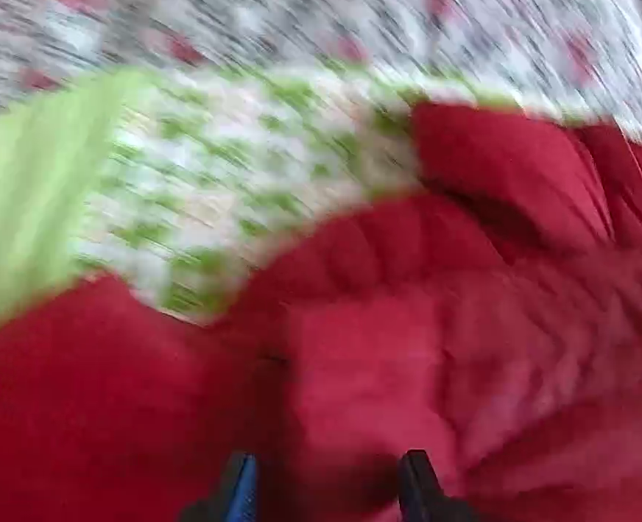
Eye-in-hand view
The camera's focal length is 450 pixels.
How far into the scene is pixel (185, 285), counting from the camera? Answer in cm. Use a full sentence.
Relative to the camera, pixel (185, 285) sits at a depth of 25.5 cm.
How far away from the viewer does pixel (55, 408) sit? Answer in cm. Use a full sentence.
Relative to the camera, pixel (55, 408) sits at a depth of 14.2 cm.
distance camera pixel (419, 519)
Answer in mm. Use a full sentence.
From the viewpoint of this photo, pixel (419, 519) is 84 mm away.
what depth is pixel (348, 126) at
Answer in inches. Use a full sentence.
Pixel (348, 126) is at a depth of 12.7 in.
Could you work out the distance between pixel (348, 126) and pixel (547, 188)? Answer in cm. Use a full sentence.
The real-world distance between pixel (348, 126) and pixel (547, 188) is approximately 14.5 cm.
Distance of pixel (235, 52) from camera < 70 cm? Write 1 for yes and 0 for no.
1
